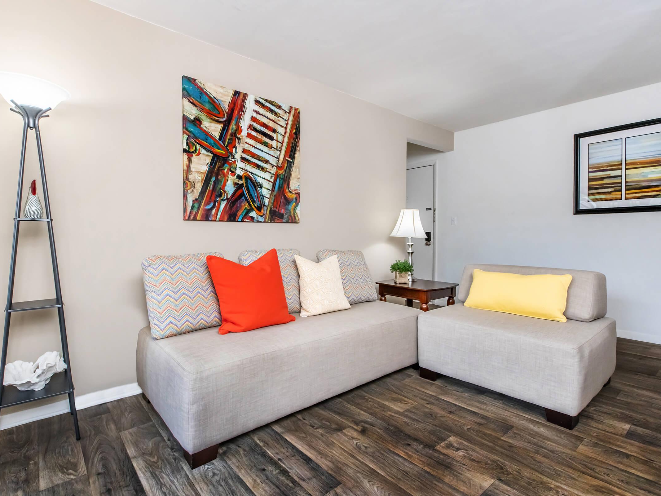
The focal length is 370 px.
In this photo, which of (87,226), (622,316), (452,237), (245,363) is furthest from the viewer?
(452,237)

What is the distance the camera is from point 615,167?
3.66m

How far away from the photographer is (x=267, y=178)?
2888mm

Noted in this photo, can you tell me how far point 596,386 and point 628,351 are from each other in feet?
4.97

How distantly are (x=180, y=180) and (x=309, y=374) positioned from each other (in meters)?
1.52

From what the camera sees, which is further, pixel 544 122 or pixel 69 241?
pixel 544 122

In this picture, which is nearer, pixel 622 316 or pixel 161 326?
pixel 161 326

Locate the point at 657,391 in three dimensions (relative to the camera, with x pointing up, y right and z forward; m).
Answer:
(-0.91, 2.08, 2.40)

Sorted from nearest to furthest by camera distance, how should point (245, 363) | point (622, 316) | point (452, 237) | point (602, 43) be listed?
point (245, 363), point (602, 43), point (622, 316), point (452, 237)

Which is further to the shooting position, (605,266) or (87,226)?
(605,266)

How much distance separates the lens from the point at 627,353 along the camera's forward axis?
316cm

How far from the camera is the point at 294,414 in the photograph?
206 cm

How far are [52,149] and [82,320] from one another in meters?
0.97

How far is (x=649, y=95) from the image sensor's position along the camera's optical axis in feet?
11.4

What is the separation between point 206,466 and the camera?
5.18 feet

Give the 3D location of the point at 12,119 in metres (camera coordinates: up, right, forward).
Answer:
(0.67, -1.67, 1.87)

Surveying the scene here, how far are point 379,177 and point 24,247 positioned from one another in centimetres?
301

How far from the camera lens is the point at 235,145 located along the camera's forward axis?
8.81 feet

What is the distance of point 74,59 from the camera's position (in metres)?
2.03

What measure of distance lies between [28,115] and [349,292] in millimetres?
2250

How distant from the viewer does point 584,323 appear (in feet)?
7.51

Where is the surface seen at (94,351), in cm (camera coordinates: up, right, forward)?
(-61, -140, 212)

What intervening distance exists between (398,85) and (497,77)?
83 cm
